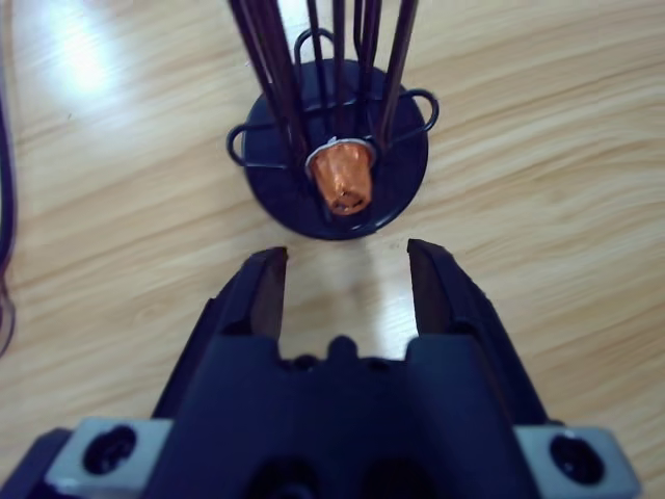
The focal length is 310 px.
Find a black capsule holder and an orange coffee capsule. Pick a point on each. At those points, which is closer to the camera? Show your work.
Black capsule holder: at (272, 182), depth ≈ 18.2 cm
Orange coffee capsule: at (343, 180), depth ≈ 14.8 cm
Depths: 14.8 < 18.2
Answer: orange coffee capsule
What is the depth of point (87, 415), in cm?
17.6
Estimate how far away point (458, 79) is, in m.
0.195
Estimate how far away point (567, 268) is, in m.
0.182
